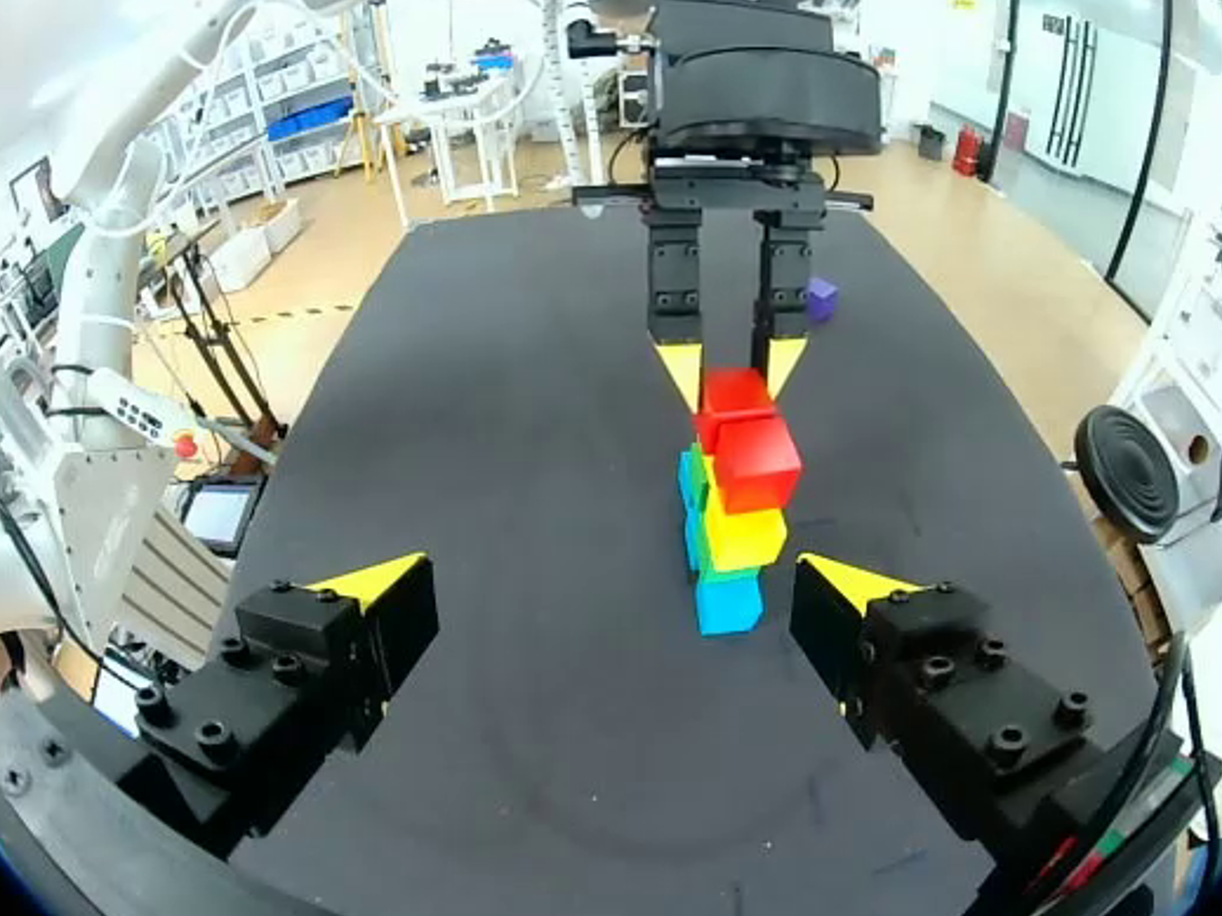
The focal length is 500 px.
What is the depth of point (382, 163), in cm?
358.7
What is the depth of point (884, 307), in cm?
49.0
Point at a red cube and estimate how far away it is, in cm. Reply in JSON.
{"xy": [754, 450], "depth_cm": 20.4}
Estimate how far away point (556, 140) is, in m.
3.707
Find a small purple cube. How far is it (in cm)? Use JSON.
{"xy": [822, 312], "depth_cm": 46.8}
